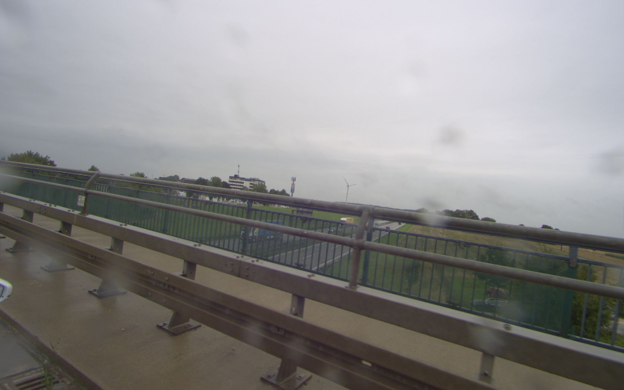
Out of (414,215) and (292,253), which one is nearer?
(414,215)

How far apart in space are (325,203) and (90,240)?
19.7 feet

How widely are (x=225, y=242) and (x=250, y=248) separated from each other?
68 cm

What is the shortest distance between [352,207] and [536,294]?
2896mm

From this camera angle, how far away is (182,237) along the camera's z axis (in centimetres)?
708

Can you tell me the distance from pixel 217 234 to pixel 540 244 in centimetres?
1299

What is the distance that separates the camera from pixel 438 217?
2.15 meters

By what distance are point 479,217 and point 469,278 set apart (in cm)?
260

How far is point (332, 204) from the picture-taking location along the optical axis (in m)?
2.55

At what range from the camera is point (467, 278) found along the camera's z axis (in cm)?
423

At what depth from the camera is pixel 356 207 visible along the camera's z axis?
8.13 ft

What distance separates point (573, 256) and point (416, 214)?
1396 cm

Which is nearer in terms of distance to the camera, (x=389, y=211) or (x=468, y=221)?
(x=468, y=221)

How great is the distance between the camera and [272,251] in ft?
19.1

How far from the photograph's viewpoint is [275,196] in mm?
2844

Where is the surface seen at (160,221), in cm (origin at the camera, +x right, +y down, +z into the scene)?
(-360, 39, 753)

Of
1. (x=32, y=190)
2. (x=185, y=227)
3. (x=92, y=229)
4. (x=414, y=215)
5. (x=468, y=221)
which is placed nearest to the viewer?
(x=468, y=221)

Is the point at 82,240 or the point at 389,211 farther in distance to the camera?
the point at 82,240

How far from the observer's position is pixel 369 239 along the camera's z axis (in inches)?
93.3

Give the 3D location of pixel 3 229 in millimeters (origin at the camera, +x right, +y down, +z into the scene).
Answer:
(-4720, 373, 4883)

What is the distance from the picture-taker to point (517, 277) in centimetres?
392

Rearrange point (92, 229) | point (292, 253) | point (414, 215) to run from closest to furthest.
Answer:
point (414, 215), point (92, 229), point (292, 253)

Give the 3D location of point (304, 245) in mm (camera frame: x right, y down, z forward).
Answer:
(-149, 685, 5516)
